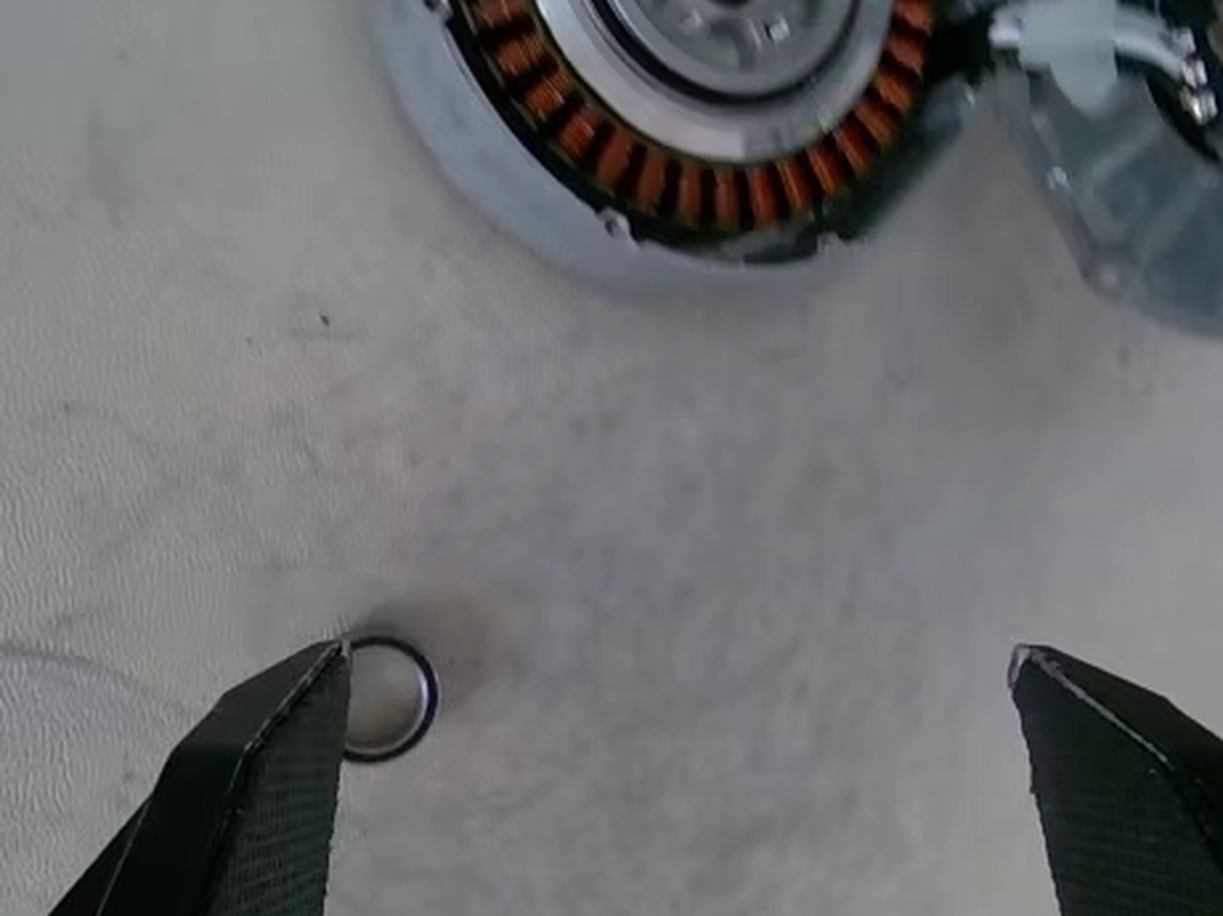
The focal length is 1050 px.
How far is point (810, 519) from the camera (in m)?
0.166
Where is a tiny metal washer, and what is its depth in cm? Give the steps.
Position in the image: (380, 654)
Endpoints: (391, 761), (394, 639)
Apparent span = sqrt((394 - 391)**2 + (761 - 639)**2) = 122 px
Actual span ~ 1.6 cm
Depth = focal length * actual span / apparent span = 1050 * 1.6 / 122 = 13.8 cm
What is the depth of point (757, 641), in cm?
16.3
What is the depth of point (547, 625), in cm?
14.9
